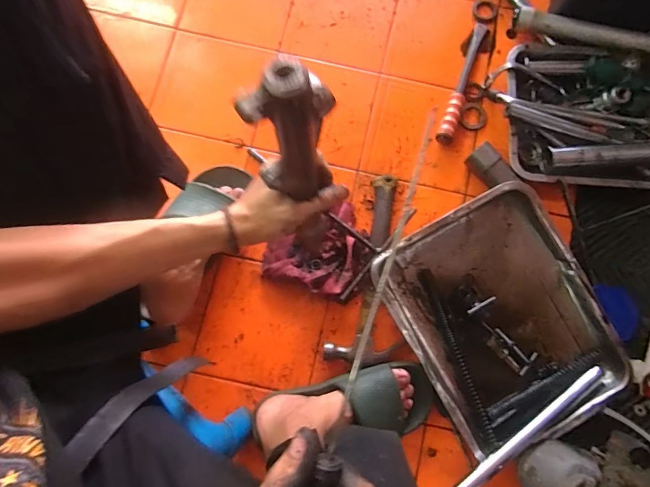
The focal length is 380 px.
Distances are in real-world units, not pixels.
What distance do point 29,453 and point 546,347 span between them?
2.194 ft

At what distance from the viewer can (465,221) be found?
61.9 centimetres

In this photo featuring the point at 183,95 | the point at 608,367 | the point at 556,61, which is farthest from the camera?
the point at 183,95

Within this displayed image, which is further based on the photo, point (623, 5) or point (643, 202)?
point (623, 5)

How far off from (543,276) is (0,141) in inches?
29.17

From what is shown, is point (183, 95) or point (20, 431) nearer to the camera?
point (20, 431)

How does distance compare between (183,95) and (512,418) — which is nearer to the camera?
(512,418)

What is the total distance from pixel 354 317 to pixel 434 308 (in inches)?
5.33

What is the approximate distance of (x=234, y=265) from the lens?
67.5 centimetres

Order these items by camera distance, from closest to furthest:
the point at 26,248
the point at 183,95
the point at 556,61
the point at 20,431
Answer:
the point at 20,431 → the point at 26,248 → the point at 556,61 → the point at 183,95

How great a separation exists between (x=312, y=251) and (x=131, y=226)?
32.7 centimetres

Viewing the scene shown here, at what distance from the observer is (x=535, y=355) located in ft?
2.01

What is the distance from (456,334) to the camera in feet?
2.03

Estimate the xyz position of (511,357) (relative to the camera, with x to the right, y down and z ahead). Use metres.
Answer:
(0.309, 0.188, 0.604)

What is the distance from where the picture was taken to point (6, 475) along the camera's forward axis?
275 mm

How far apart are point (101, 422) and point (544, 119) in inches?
29.88

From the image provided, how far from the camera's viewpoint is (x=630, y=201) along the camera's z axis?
628mm

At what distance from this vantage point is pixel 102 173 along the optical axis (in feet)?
1.53

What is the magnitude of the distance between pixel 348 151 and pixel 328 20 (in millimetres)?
278

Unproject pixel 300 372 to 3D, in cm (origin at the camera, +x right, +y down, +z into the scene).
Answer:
(-4.0, 21.7, 64.2)

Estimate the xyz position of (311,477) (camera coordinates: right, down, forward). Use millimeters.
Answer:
(-7, 130, 211)

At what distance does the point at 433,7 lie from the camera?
0.75m

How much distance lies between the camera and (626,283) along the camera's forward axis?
2.113 ft
